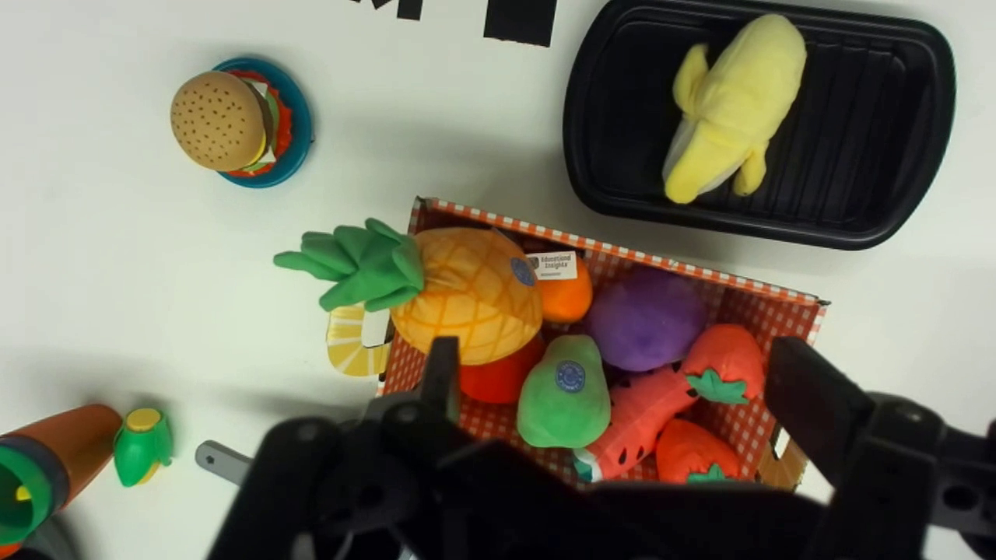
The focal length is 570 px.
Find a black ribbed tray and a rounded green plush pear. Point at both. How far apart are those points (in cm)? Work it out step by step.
Black ribbed tray: pixel (864, 140), depth: about 41.3 cm
Rounded green plush pear: pixel (565, 393), depth: about 36.9 cm
Offset in the image plane: about 28.1 cm
Depth offset = 41.3 - 36.9 = 4.4 cm
Distance = sqrt(offset in the image plane^2 + depth offset^2) = sqrt(28.1^2 + 4.4^2) = 28.4 cm
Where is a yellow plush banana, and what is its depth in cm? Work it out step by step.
Location: (748, 90)
Edges: (672, 86), (778, 129)
Apparent span = sqrt((778 - 672)^2 + (129 - 86)^2) = 114 px
True span: about 7.5 cm
Distance = focal length * true span / apparent span = 570 * 7.5 / 114 = 37.5 cm
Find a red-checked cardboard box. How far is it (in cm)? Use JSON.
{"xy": [401, 365], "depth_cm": 41.4}
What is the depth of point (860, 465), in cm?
9.1
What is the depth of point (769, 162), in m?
0.42
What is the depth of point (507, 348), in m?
0.35
